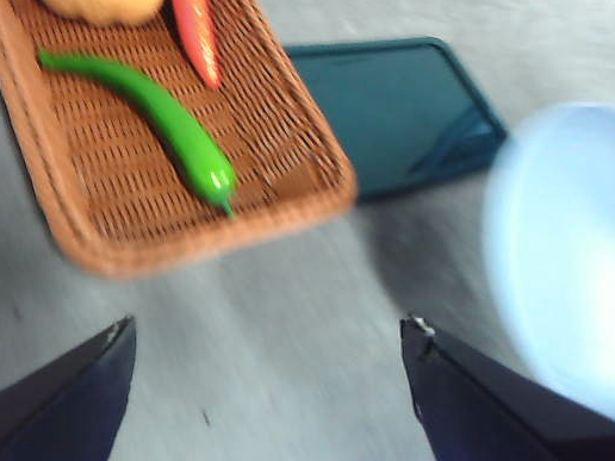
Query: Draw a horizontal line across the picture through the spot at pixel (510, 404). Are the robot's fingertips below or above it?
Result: above
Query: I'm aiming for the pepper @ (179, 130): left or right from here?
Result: left
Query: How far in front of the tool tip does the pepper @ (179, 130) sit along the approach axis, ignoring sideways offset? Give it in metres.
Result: 0.244 metres
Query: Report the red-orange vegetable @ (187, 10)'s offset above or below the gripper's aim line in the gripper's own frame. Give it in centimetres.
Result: 7.9 centimetres up
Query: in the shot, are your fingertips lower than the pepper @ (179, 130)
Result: yes
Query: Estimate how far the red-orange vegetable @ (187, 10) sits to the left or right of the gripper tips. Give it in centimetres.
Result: 6.2 centimetres left
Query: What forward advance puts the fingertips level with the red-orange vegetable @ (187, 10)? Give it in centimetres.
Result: 31.8 centimetres
